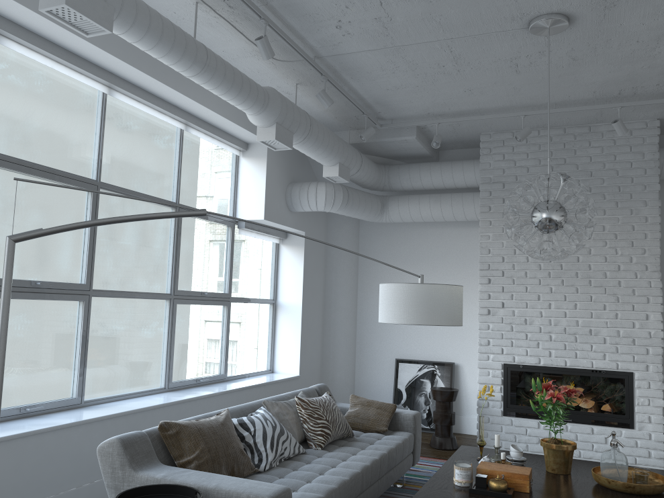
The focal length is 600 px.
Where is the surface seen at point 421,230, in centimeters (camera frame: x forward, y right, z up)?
(703, 106, 22)

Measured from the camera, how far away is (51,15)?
9.18ft

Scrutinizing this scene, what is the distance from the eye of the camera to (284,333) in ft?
21.6

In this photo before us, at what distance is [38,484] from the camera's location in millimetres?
3357

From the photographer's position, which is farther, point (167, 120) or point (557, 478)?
point (167, 120)

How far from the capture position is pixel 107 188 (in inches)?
170

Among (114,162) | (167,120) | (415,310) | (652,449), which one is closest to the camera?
(415,310)

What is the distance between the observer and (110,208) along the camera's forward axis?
811 inches

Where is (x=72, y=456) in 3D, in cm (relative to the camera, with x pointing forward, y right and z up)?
(358, -156, -125)

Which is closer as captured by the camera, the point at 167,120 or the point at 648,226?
the point at 167,120

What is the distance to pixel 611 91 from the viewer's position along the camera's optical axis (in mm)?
5008

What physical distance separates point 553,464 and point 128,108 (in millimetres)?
21688

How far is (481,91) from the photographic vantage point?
5124 mm

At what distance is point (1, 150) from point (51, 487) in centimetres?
1707

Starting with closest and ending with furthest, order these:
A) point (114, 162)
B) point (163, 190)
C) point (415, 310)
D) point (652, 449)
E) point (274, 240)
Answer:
1. point (415, 310)
2. point (652, 449)
3. point (274, 240)
4. point (114, 162)
5. point (163, 190)

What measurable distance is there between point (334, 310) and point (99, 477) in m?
3.69

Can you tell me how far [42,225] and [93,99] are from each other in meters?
4.63

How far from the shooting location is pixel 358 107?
5427 millimetres

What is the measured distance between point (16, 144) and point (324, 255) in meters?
15.0

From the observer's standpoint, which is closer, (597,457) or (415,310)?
(415,310)

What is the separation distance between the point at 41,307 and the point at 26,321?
135 cm

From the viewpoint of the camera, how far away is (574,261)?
5.80 meters

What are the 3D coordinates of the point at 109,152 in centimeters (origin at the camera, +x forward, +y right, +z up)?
(2145, -805, 349)
